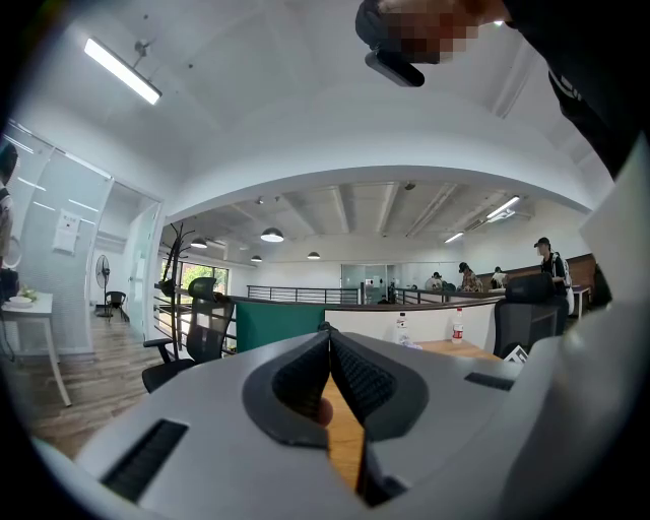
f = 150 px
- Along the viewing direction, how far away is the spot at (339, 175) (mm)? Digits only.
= 1288
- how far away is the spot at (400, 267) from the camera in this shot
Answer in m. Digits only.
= 4.769
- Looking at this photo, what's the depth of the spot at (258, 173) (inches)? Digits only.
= 57.1
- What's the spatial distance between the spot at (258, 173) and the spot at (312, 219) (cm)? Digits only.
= 327.1
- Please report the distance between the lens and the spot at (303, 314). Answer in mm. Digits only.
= 1002
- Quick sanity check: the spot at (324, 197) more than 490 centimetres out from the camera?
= No
